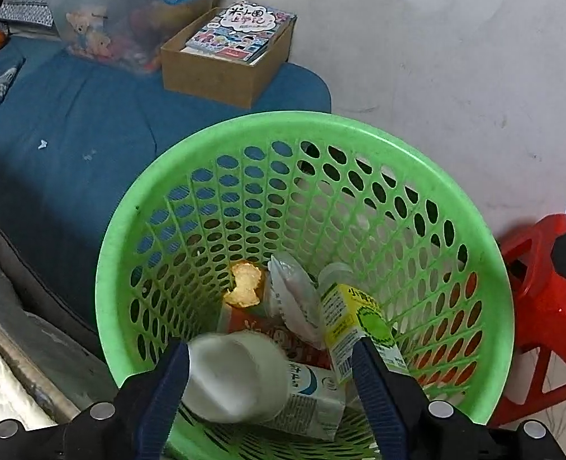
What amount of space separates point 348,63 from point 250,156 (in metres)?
0.61

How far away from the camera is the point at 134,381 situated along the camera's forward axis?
82mm

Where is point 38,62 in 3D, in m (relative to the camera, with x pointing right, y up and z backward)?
(-0.698, 0.508, -0.728)

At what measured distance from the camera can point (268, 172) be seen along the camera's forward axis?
28.8 centimetres

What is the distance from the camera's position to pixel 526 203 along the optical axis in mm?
726

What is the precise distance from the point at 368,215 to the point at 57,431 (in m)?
0.29

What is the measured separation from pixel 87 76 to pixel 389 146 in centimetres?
76.4

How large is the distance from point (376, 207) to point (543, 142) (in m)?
0.62

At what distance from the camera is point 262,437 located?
0.818 ft

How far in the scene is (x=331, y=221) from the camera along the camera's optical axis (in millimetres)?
339

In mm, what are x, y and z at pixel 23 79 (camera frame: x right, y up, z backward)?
(-705, 439, -683)

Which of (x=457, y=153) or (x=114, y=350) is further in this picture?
(x=457, y=153)

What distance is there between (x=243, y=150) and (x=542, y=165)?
74.9 centimetres

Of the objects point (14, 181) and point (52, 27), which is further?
point (52, 27)

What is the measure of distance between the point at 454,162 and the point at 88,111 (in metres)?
0.86

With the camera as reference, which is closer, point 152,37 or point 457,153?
point 152,37

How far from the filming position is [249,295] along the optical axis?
35.4 centimetres

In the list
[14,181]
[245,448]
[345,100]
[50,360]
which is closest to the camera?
[50,360]

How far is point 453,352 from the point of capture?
228 mm

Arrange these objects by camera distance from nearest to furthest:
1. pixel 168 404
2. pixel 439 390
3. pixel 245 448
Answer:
pixel 168 404 < pixel 245 448 < pixel 439 390

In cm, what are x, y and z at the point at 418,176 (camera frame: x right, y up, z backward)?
(10.9, 4.4, -25.9)

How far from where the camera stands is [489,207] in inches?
31.56

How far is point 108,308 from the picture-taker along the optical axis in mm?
162
